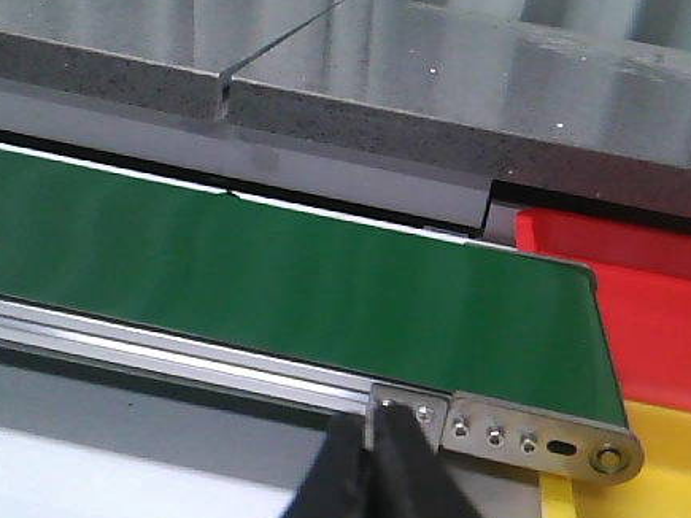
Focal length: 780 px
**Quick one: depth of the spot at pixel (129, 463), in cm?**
Depth: 36.2 cm.

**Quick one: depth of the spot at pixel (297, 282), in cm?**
Depth: 39.0 cm.

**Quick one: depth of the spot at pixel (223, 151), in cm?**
Depth: 65.8 cm.

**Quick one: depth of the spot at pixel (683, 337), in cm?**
Depth: 53.5 cm.

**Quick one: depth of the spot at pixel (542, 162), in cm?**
Depth: 59.3 cm.

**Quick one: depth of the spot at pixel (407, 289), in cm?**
Depth: 40.0 cm.

